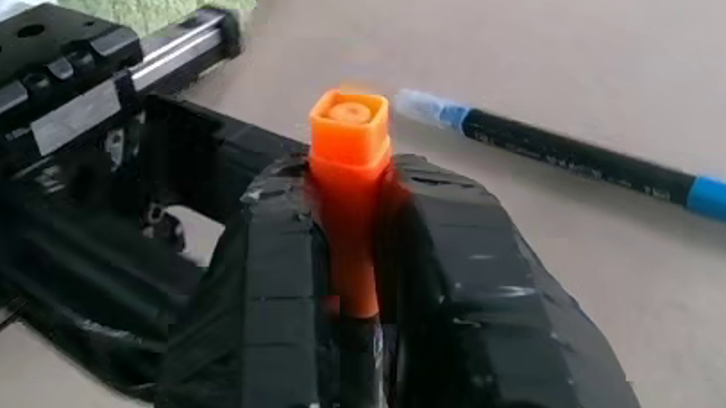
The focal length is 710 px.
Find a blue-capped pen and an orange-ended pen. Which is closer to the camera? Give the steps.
Blue-capped pen: at (717, 199), depth ≈ 21.0 cm
Orange-ended pen: at (347, 122), depth ≈ 8.7 cm
Compare the depths: 8.7 < 21.0
Closer: orange-ended pen
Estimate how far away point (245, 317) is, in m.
0.063
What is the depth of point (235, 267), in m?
0.070
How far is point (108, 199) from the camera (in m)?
0.144
